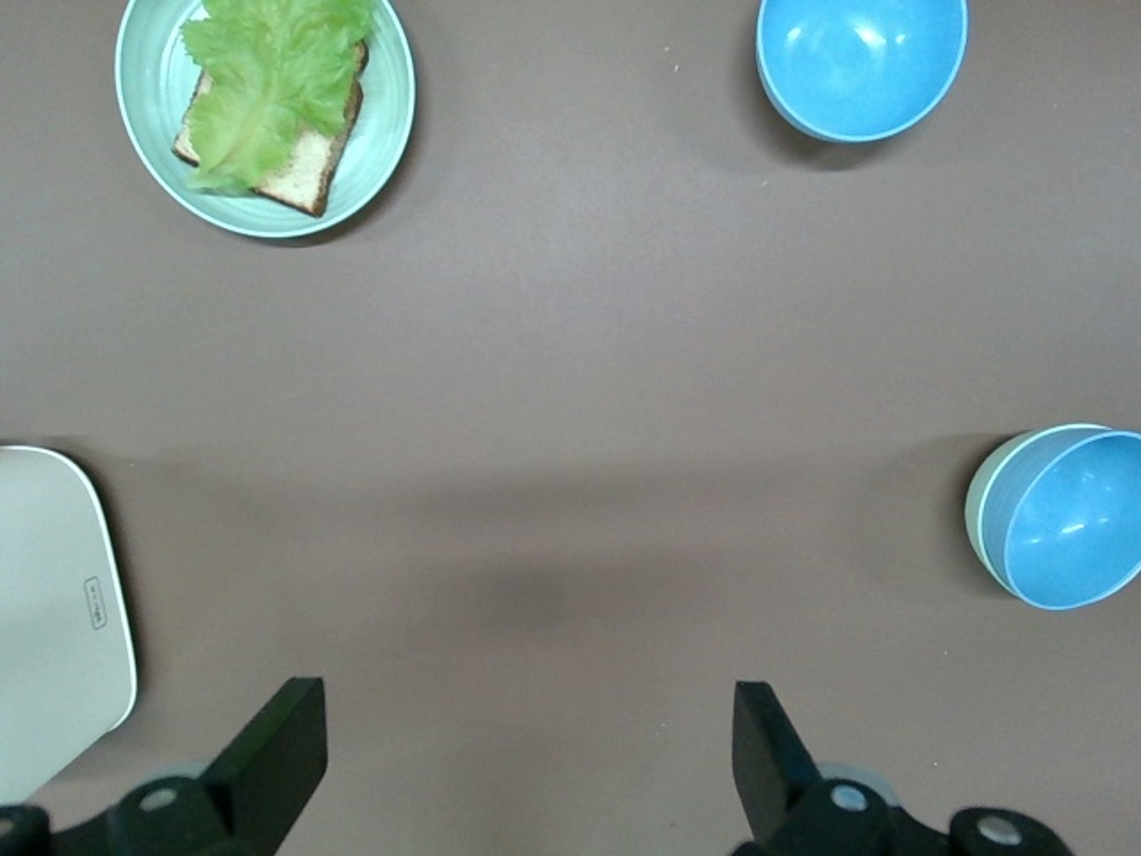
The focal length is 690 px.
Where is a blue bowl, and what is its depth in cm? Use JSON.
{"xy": [1075, 521], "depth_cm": 51.7}
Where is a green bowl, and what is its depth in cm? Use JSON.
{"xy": [976, 510], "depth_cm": 49.8}
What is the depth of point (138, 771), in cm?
56.3
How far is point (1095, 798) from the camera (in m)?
0.573
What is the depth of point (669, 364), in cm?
51.0
